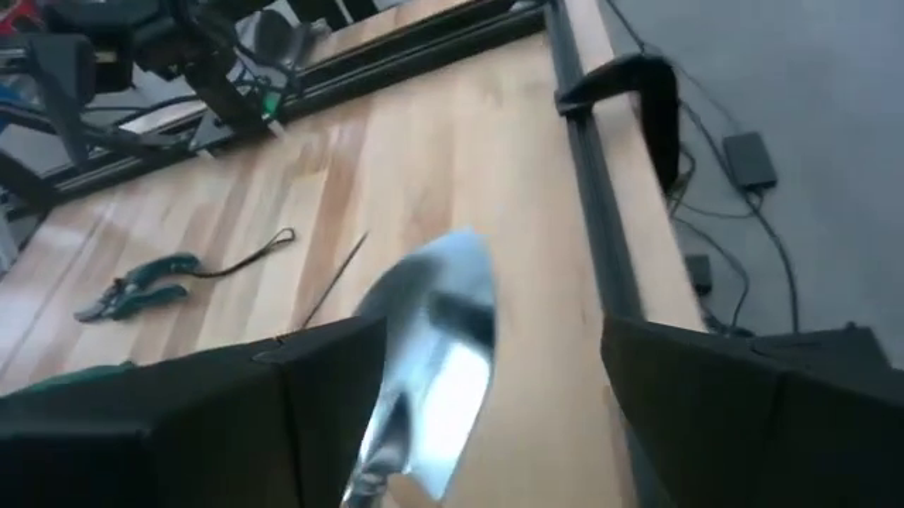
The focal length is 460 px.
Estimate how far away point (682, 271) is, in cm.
24.7
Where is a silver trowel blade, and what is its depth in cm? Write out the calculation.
Location: (431, 295)
Edges: (417, 479), (430, 243)
Size in the image = √((430 − 417)² + (479 − 243)²) = 236 px
Real size ≈ 15.5 cm
Distance from the camera = focal length × real size ÷ size in the image = 460 × 15.5 ÷ 236 = 30.2 cm
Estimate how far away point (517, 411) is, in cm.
24.2
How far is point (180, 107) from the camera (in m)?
0.662
